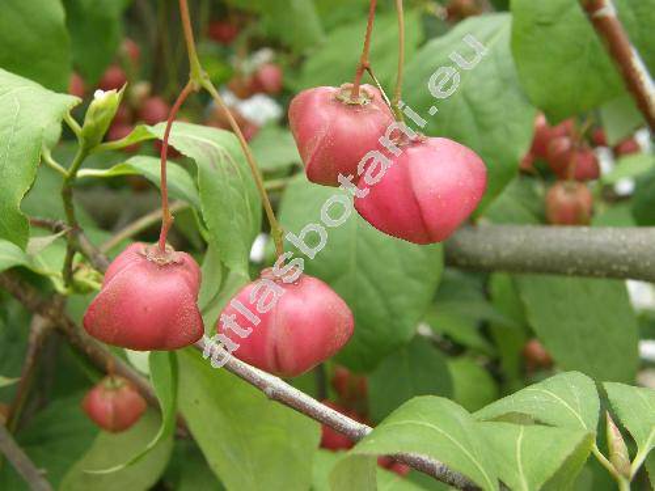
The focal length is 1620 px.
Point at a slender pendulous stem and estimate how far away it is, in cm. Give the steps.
Position in the image: (164, 156)
Endpoints: (160, 250), (189, 80)
Span in pixels = √((189 − 160)² + (250 − 80)²) = 172 px
Real span ≈ 1.7 cm
Distance from the camera = focal length × real span / span in pixels = 1620 × 1.7 / 172 = 16.0 cm
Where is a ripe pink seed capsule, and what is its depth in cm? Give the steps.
Position in the image: (288, 324)
Endpoints: (216, 326), (354, 322)
Span in pixels = √((354 − 216)² + (326 − 322)²) = 138 px
Real span ≈ 1.3 cm
Distance from the camera = focal length × real span / span in pixels = 1620 × 1.3 / 138 = 15.3 cm
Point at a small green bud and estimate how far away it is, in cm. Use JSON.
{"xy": [617, 449], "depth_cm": 14.9}
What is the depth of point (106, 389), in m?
0.19
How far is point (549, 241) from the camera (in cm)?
20.9
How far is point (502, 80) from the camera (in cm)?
23.3
